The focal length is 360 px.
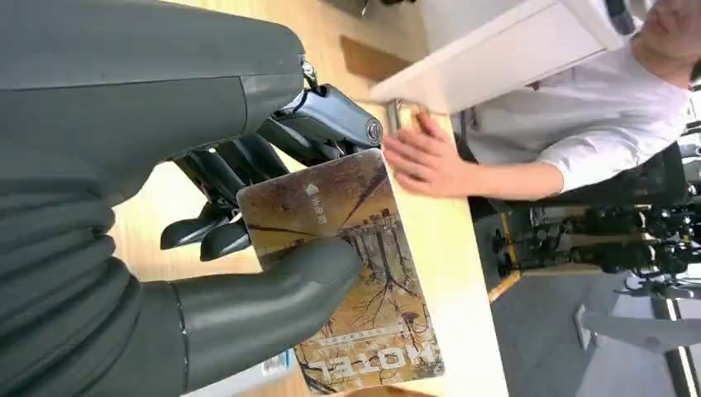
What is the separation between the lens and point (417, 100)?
544 mm

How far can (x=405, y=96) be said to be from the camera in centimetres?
52.2

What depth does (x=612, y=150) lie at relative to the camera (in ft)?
1.995

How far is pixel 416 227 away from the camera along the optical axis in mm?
523

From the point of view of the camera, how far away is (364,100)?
1.654 ft
